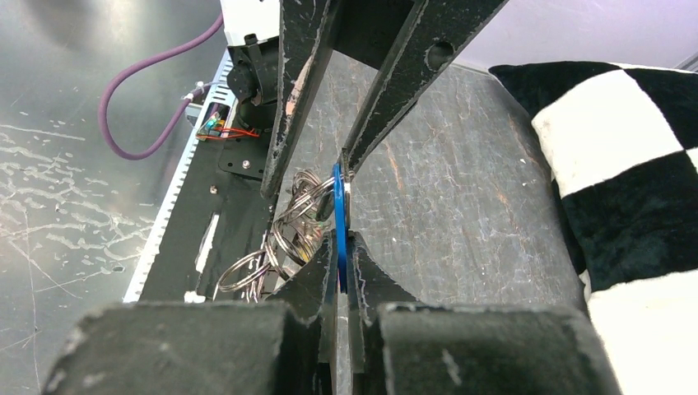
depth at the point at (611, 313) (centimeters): 42
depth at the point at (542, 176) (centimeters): 59
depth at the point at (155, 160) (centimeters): 44
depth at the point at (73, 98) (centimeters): 45
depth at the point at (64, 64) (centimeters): 47
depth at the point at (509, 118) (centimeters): 63
